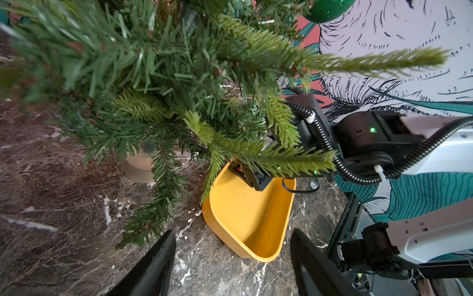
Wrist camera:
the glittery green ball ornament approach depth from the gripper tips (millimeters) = 124
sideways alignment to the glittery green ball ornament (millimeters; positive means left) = -88
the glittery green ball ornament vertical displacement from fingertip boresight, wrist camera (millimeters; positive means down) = -122
